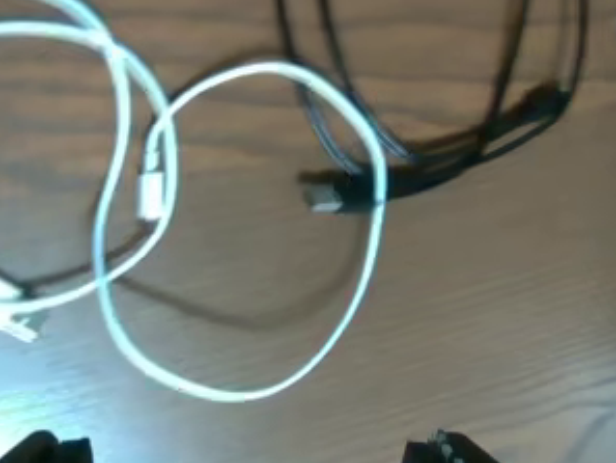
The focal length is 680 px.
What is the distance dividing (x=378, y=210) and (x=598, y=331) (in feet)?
0.585

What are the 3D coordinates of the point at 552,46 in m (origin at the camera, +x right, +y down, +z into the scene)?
(0.121, -0.092, 0.347)

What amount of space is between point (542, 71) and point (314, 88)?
13.1 cm

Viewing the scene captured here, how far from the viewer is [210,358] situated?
285 millimetres

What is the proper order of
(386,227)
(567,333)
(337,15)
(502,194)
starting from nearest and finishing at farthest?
(337,15) < (386,227) < (502,194) < (567,333)

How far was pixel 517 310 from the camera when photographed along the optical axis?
368 mm

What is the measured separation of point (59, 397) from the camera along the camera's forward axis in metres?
0.256

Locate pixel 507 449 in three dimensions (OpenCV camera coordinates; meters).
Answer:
(0.110, 0.121, 0.384)

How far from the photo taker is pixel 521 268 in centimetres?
36.4

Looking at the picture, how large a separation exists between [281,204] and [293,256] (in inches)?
0.96

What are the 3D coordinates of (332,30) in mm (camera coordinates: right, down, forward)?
(10, -85, 286)

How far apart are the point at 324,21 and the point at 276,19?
0.072ft

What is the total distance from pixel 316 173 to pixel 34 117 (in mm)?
119

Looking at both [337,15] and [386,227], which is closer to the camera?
[337,15]

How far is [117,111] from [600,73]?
25.6 cm

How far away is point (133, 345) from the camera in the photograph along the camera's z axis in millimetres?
267

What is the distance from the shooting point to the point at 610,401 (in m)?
0.421

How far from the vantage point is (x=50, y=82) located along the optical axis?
0.235m

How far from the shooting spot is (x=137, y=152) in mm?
255

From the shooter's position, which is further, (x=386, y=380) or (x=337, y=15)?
(x=386, y=380)

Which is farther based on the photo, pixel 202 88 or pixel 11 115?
pixel 202 88

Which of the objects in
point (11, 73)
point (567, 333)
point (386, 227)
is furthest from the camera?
point (567, 333)

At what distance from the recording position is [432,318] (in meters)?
0.341
